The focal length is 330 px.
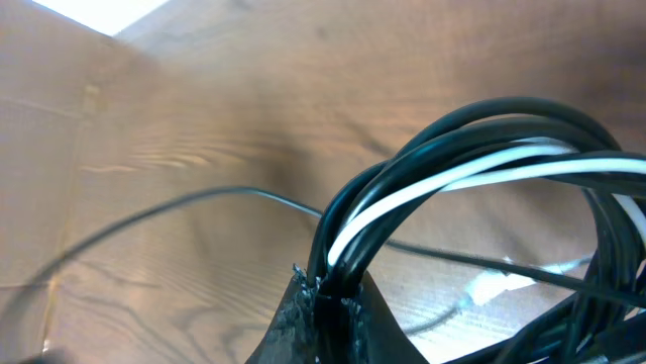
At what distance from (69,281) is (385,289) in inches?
28.53

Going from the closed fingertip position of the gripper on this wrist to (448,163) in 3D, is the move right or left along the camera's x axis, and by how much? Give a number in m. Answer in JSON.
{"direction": "right", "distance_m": 0.034}

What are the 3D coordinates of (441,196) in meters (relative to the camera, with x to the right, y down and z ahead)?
(0.098, 0.013, 0.264)

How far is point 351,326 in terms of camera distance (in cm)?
6.9

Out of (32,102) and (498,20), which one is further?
(32,102)

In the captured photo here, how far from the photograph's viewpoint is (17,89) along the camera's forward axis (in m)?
0.68

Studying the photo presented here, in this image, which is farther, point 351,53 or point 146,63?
point 146,63

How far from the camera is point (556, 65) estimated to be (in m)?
0.23

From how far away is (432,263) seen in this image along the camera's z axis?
260mm

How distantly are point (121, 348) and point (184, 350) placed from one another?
0.568ft

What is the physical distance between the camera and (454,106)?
27.1 cm

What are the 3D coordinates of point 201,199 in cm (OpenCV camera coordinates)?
(-16.5, 2.7, 45.7)

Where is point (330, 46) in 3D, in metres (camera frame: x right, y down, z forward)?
(0.012, -0.148, 0.361)

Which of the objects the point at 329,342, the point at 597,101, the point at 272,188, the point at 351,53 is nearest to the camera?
the point at 329,342

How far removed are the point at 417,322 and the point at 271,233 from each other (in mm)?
179

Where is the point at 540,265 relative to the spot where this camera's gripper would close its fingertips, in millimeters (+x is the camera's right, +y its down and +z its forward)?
(149, 23, 124)

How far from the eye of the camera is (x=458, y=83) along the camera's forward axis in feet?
0.89

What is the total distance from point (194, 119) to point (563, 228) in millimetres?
472

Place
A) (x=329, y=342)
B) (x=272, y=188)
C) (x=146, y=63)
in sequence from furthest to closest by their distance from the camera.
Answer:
(x=146, y=63) > (x=272, y=188) > (x=329, y=342)

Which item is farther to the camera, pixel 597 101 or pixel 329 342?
pixel 597 101

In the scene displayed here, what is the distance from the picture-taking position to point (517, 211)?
23.2 centimetres

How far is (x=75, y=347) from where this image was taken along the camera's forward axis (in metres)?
0.62

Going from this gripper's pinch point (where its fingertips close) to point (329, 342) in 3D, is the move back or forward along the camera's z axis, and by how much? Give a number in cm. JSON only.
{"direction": "back", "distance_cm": 2.9}

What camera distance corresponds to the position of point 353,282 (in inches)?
3.44

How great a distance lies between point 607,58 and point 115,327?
2.310ft

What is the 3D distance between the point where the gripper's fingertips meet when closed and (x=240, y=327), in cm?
32.1

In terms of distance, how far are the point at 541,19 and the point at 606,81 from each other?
66mm
